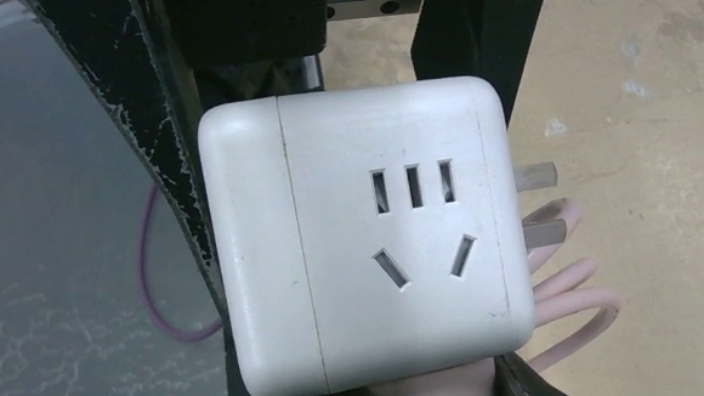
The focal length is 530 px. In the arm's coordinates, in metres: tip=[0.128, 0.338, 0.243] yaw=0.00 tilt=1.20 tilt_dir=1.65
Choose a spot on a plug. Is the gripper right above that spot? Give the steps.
Plug: pixel (359, 177)
Spot straight below the gripper: (425, 345)
Offset right in the picture ≈ 0.002 m
Offset up in the picture ≈ 0.018 m
Picture right, in the arm's axes = (cos(yaw), sin(yaw)) = (cos(0.00), sin(0.00)) = (1.000, 0.000)
Picture up, in the arm's axes = (-sin(yaw), cos(yaw)) = (0.000, 1.000)
Move = offset right × picture right + offset up × picture up = 0.002 × (1.000, 0.000) + 0.018 × (0.000, 1.000) = (0.002, 0.018) m
Goal = tip + move = (0.128, 0.338) + (0.002, 0.018) = (0.130, 0.356) m
Distance to move = √(0.002² + 0.018²) = 0.018 m
Lined up (within 0.02 m)? 0.018 < 0.02, so yes
